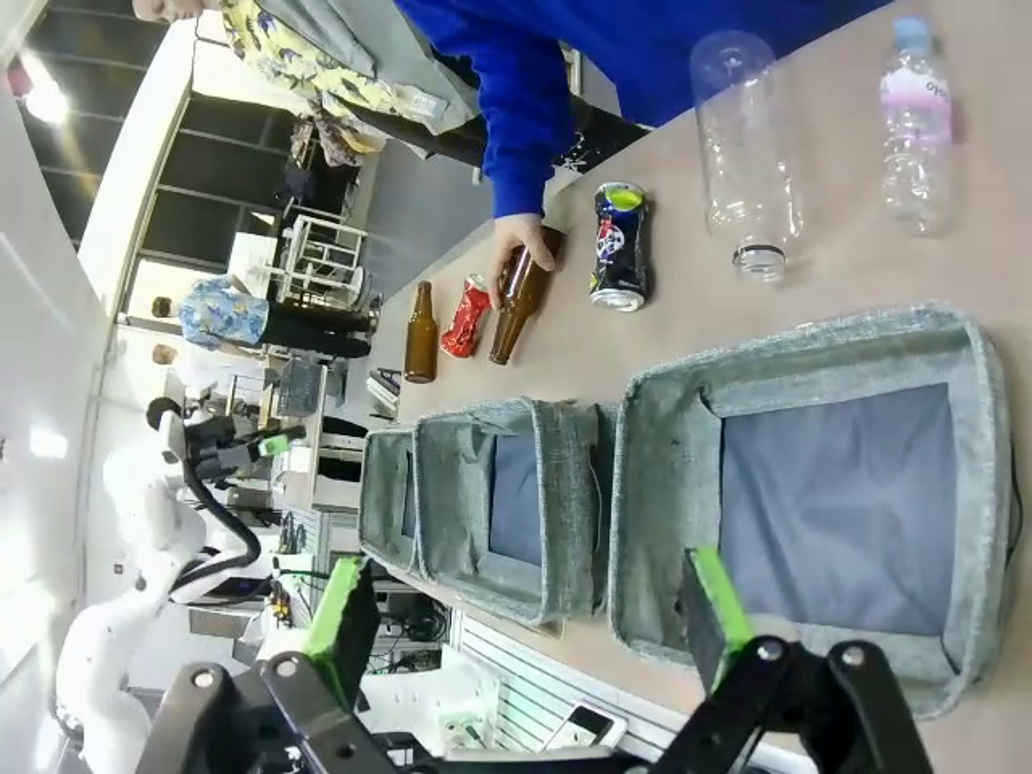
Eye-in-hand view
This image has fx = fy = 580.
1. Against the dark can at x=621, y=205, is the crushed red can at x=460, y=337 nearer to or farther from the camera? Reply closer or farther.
farther
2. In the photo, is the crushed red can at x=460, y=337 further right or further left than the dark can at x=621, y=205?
left
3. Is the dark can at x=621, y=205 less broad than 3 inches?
yes
